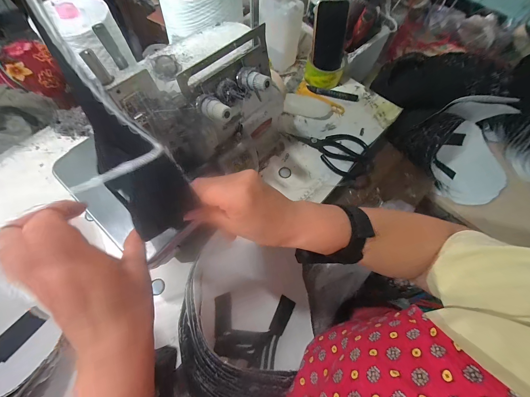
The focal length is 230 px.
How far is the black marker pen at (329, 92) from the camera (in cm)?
53.6
